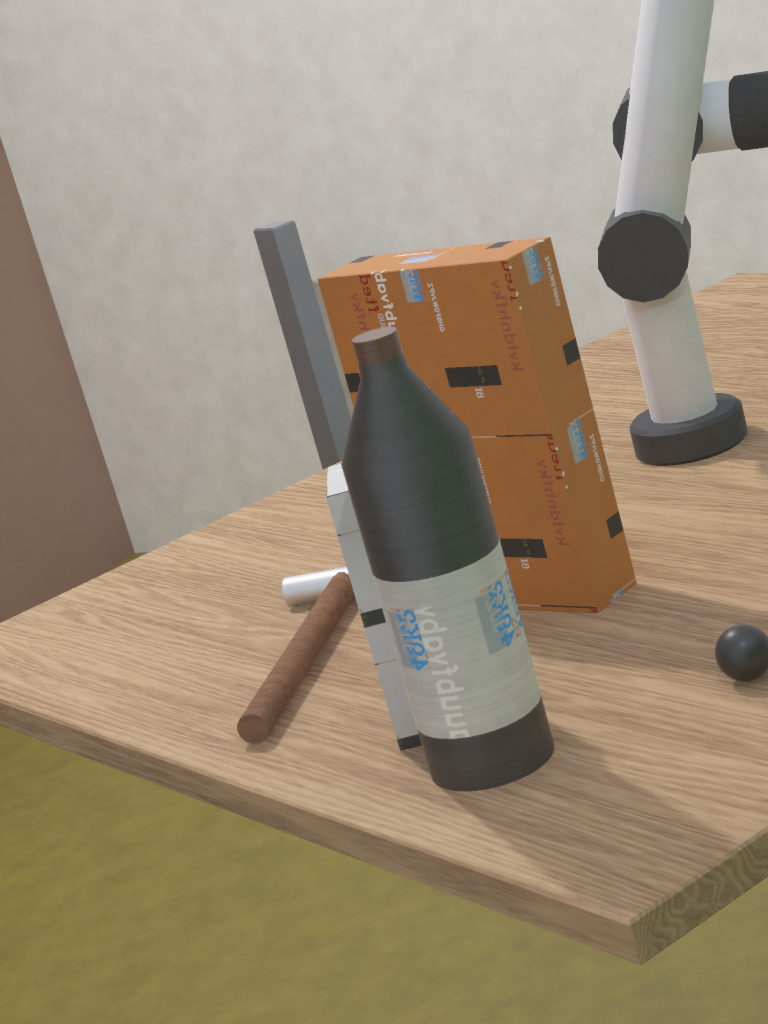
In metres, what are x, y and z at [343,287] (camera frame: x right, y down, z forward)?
(-0.033, -0.180, 1.711)

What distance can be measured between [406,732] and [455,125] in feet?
9.96

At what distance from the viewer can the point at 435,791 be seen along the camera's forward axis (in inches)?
56.99

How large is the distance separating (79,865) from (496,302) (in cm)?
227.0

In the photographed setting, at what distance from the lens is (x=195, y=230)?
4.86 metres

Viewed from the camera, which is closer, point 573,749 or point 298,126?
point 573,749

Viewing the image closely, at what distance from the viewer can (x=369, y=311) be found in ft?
5.59

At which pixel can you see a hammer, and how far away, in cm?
(300, 648), 171.4 cm

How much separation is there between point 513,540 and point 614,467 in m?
0.34

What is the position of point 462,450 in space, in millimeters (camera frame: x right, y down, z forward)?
(51, -40, 1378)

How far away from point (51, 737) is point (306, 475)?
3.19 m

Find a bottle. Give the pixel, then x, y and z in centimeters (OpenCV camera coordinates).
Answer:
(441, 577), at (3.7, 4.3, 138.3)

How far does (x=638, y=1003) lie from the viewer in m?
2.78

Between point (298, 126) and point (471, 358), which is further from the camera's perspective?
point (298, 126)

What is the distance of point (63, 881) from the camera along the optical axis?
3.62 metres

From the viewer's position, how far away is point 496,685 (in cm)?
141.0

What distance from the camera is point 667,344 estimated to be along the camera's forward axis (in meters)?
1.96

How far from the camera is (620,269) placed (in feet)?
6.32

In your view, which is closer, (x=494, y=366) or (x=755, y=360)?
(x=494, y=366)
